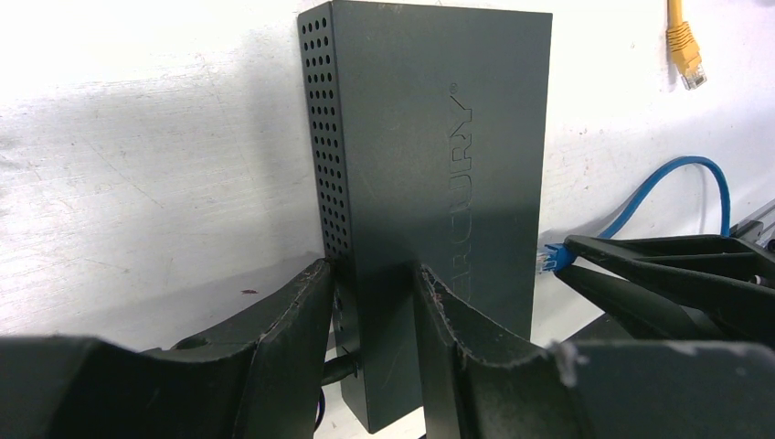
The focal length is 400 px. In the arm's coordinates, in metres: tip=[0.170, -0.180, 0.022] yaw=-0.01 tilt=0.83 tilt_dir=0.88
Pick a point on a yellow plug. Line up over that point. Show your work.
Yellow plug: pixel (684, 48)
Where the gripper would land: (371, 269)
Error right in the image: about 0.238 m
Error up in the image: about 0.098 m
Image right, in the arm's axes = (cos(yaw), sin(yaw)) = (cos(-0.01), sin(-0.01)) = (1.000, -0.010)
Image up, in the arm's axes = (-sin(yaw), cos(yaw)) = (0.010, 1.000)
Move = error right * image right + error up * image up = 0.238 * (1.000, -0.010) + 0.098 * (0.010, 1.000) = (0.239, 0.096) m
Target = tip + move = (0.170, -0.180) + (0.239, 0.096) = (0.409, -0.084) m
Distance to move = sqrt(0.239^2 + 0.096^2) = 0.258 m
Lined up before moving (within 0.02 m)? 0.258 >= 0.02, so no
